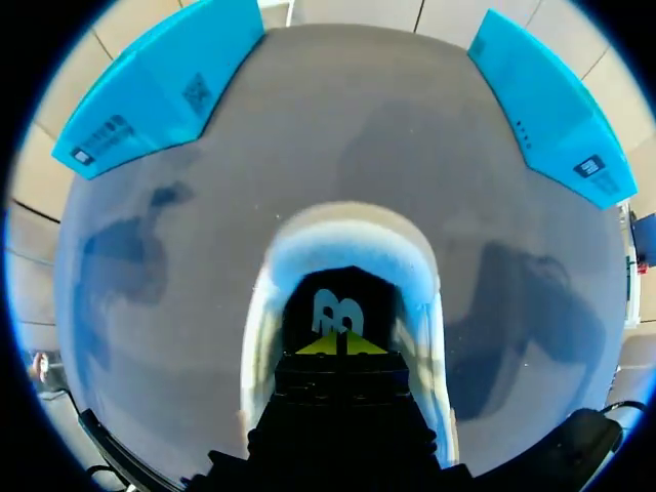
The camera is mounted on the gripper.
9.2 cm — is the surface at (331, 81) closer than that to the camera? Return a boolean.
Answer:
False
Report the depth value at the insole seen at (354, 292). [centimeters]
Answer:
10.7
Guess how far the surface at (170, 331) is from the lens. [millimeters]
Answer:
148
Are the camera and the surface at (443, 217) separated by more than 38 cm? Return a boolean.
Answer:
False
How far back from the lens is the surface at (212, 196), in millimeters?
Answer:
171
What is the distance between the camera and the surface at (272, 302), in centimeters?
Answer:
7.3
